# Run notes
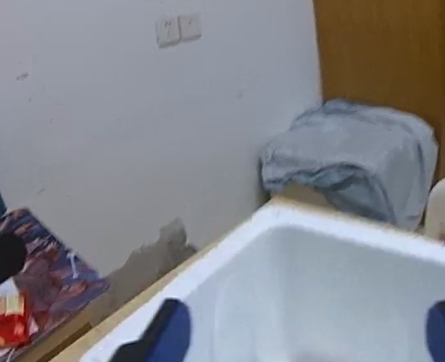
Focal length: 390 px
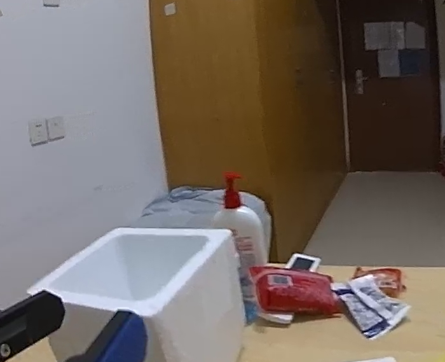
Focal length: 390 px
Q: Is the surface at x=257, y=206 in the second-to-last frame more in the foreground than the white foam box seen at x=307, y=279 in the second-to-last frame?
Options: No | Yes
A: No
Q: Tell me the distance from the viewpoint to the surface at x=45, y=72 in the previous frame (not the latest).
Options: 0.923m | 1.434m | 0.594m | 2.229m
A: 0.923m
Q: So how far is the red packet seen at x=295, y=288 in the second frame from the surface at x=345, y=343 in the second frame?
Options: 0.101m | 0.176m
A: 0.101m
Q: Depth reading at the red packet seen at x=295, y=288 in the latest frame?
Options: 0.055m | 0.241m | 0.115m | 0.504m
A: 0.504m
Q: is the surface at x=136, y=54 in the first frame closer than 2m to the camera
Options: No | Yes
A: Yes
